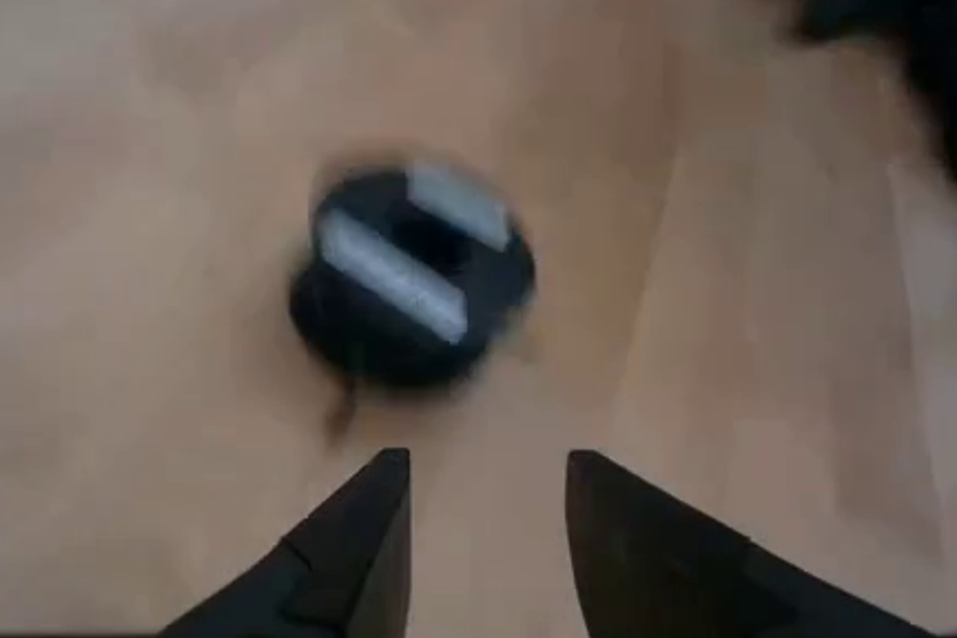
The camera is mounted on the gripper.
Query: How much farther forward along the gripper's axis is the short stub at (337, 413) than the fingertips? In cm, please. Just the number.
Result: 8.4
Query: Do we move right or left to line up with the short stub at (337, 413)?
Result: left
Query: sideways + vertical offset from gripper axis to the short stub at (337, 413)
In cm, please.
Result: left: 3.3 and down: 2.7
